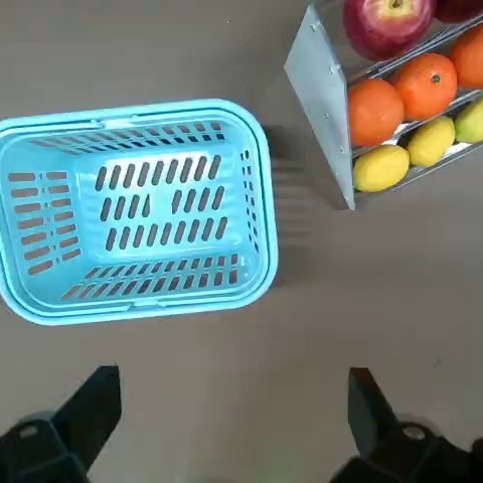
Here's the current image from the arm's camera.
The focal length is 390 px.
I need to move sideways to line up with the apple seen at 381,27, and the move is 0.113 metres to the right.
For the fingers to point right at the apple seen at 381,27, the wrist-cam view says move up.
To be level with the apple seen at 381,27, the gripper must still advance 0.211 metres.
